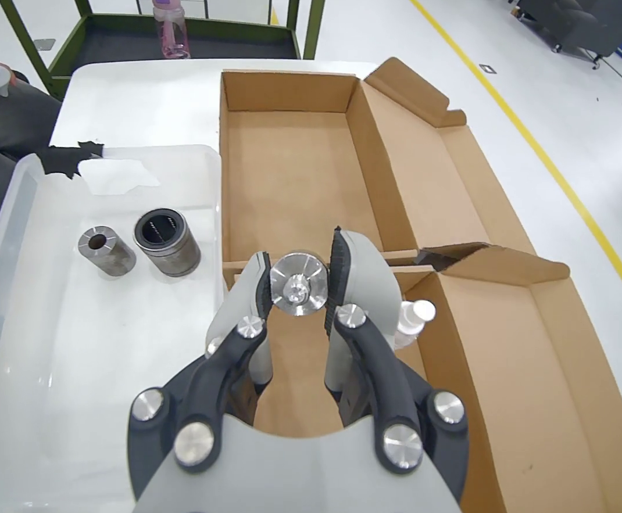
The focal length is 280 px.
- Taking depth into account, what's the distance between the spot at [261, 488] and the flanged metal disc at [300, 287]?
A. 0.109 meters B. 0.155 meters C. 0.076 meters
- C.
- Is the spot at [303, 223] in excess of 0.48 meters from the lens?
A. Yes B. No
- B.
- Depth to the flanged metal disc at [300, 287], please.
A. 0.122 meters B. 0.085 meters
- A.
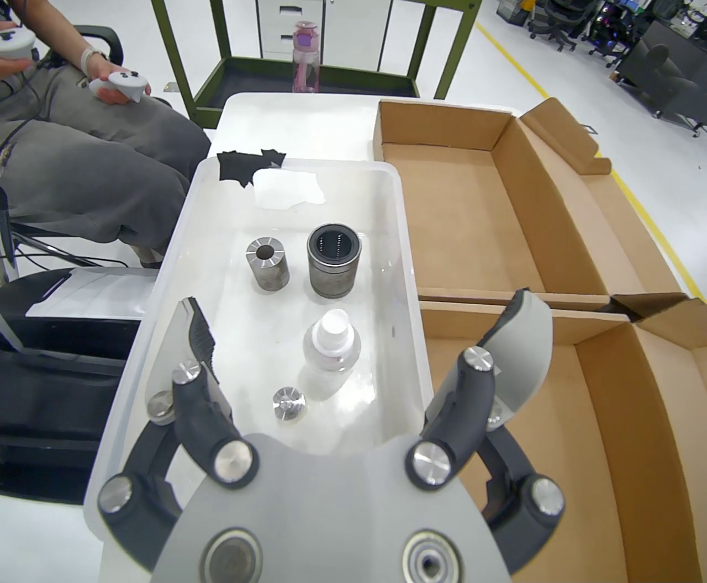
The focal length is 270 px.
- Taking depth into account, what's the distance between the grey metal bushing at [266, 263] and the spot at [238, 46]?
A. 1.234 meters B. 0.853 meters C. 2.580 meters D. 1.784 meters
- C.
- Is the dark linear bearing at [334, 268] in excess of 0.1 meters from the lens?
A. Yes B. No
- A.
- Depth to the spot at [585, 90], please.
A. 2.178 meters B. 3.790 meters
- A.
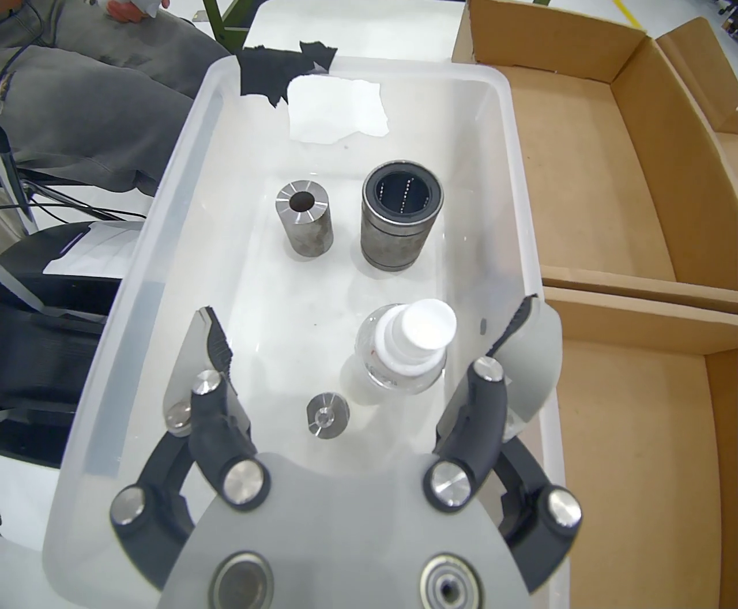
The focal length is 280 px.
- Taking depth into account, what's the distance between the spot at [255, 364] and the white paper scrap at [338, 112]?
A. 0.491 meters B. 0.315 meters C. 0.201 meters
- C.
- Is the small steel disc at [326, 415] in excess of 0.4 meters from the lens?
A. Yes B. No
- B.
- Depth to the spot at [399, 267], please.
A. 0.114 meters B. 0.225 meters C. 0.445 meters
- B.
